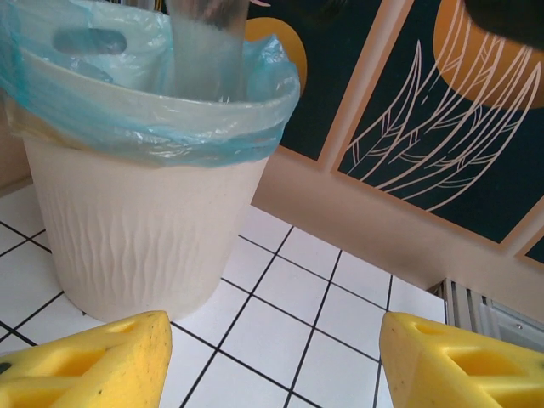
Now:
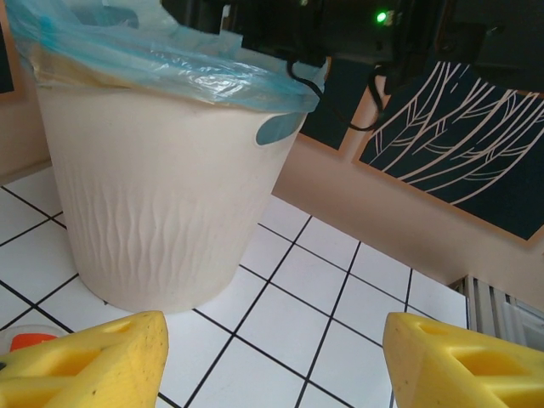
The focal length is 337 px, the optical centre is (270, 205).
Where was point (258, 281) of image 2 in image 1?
[241, 294]
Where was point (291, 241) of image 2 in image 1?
[273, 253]
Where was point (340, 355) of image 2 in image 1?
[323, 365]
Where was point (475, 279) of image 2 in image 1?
[453, 282]
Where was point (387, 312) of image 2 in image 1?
[368, 319]
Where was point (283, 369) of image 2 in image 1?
[267, 381]
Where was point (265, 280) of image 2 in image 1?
[248, 293]
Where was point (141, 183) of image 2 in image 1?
[118, 206]
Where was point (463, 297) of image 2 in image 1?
[442, 300]
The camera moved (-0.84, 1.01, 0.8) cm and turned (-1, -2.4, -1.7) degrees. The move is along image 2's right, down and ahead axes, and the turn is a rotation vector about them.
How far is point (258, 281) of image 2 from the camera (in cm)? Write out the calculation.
In image 1: (241, 294)
Lens distortion: small
Without the rotation = (241, 294) rotated by (1, 2.4, 1.7) degrees = (253, 287)
Shift in y = 287 - 281 = 6 px, too small to triangulate
Depth by eye: about 47.9 cm
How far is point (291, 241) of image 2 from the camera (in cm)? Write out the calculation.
In image 1: (273, 253)
Lens distortion: small
Without the rotation = (273, 253) rotated by (1, 2.4, 1.7) degrees = (286, 247)
Shift in y = 247 - 241 = 6 px, too small to triangulate
Depth by eye: about 56.2 cm
